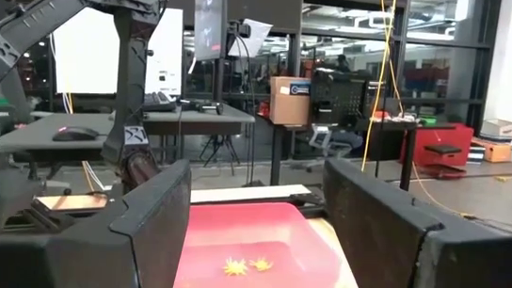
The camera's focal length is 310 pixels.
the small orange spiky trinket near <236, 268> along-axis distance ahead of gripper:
24.2 centimeters.
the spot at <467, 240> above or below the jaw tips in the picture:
Below.
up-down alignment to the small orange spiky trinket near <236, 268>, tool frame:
30.2 centimeters down.
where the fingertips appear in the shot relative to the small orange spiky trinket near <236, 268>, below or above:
Above.
